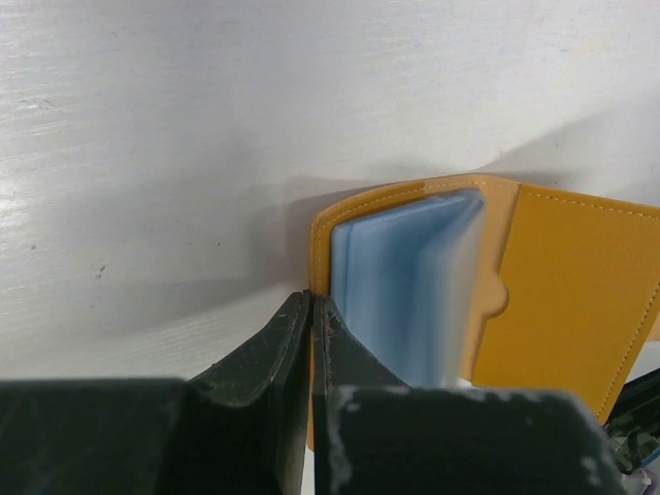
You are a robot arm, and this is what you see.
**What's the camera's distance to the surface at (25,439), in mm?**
Roughly 31 mm from the viewpoint.

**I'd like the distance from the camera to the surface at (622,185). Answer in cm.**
Close to 22.4 cm.

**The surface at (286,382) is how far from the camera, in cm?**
7.9 cm, roughly.

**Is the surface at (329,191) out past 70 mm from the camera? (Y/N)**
Y.

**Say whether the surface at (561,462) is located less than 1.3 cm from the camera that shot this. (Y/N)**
N.

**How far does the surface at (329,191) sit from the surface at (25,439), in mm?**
approx 133 mm

